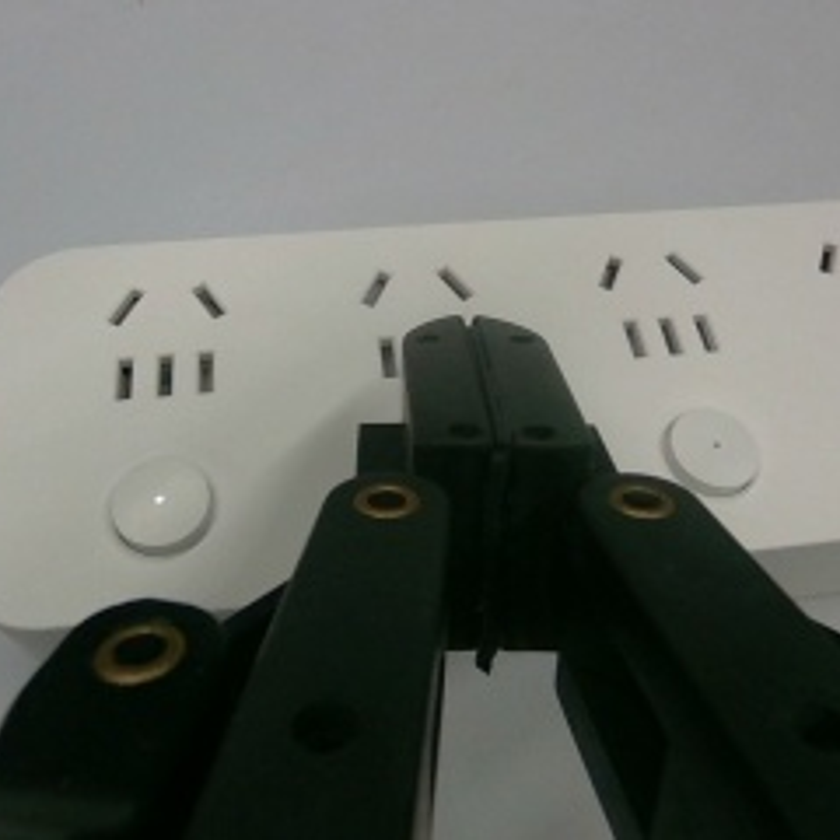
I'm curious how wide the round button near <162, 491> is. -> 1.5 centimeters.
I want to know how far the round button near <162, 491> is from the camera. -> 11.1 centimeters.
